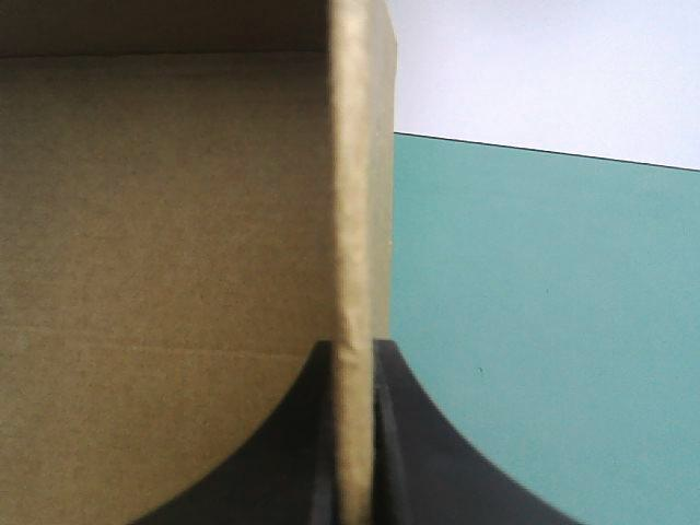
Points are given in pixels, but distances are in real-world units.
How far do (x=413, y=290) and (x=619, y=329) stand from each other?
6.21 inches

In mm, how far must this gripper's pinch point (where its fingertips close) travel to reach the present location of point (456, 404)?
309

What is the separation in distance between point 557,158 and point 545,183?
29mm

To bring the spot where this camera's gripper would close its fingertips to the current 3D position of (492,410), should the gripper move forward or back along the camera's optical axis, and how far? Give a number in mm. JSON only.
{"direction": "forward", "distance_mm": 279}

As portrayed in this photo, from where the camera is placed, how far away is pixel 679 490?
366mm

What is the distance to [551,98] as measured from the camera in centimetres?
50.7

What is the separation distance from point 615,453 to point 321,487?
1.263 feet

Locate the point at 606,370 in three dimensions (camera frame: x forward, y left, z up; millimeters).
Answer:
(404, -191, -99)

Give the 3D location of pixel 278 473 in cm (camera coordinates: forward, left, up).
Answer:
(7.0, 0.9, -3.0)

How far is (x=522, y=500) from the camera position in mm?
65

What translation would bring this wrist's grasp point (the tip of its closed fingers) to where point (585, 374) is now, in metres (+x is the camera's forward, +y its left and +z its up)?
(0.281, -0.174, -0.070)

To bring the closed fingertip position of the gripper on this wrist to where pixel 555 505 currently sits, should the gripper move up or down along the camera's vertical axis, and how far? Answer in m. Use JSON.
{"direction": "down", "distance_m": 0.151}

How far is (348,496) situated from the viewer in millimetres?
84

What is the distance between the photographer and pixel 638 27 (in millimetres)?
522

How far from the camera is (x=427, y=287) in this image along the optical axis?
0.45 m

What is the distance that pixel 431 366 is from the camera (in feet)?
1.37

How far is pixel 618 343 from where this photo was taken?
0.41 metres

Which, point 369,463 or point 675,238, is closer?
point 369,463

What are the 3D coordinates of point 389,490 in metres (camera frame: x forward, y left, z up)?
(0.070, -0.005, -0.033)

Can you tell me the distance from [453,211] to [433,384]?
14.9 cm

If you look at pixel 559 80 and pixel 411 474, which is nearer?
pixel 411 474

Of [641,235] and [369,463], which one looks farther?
[641,235]

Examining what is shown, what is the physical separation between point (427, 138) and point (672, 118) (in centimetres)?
21.6

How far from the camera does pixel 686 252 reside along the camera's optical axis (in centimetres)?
43.6
